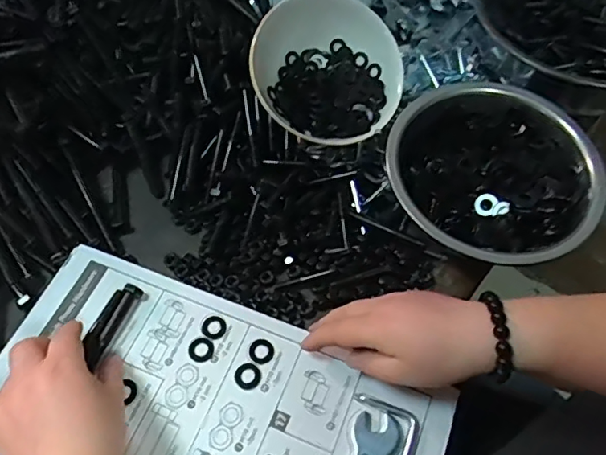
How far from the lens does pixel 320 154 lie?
494mm

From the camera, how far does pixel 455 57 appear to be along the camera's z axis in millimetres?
573

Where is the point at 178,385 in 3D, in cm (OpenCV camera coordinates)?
(-9.4, 11.9, 40.6)

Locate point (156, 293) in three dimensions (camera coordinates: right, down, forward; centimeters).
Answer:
(-12.1, 5.5, 44.5)

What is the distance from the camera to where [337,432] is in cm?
38.8

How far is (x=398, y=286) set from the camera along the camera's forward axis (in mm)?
456

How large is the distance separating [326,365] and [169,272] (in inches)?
6.26

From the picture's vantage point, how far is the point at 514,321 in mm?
336

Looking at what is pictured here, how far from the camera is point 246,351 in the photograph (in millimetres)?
418

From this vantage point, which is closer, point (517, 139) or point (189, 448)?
point (189, 448)

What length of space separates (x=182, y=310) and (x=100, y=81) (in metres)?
0.242

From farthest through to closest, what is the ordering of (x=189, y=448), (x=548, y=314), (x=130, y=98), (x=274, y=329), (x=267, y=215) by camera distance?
(x=130, y=98), (x=267, y=215), (x=274, y=329), (x=189, y=448), (x=548, y=314)

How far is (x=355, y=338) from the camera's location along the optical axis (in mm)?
367

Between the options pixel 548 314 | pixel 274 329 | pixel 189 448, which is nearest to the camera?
pixel 548 314

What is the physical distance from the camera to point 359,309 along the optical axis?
14.79 inches

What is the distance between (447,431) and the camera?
381mm

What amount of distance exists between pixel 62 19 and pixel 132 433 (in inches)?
14.59

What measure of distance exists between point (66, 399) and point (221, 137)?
0.869ft

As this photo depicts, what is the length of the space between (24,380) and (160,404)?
97mm

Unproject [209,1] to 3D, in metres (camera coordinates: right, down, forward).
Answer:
(-0.085, -0.206, 0.490)

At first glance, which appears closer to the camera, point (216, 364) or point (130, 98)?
point (216, 364)

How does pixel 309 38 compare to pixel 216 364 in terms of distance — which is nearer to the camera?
pixel 216 364

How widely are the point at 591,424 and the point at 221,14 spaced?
0.431m
